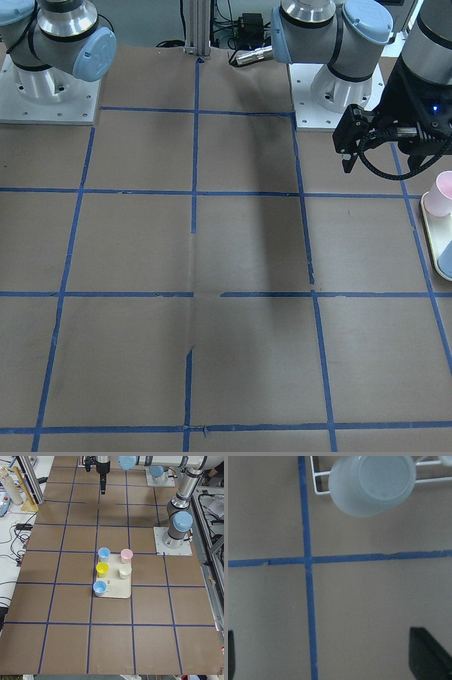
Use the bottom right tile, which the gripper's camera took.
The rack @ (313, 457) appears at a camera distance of 40.5 cm.
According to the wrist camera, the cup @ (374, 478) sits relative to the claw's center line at 9.3 cm up.
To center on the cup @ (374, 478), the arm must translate right.
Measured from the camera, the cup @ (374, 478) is 25.2 cm away.
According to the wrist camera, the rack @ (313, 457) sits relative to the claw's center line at 13.4 cm up.
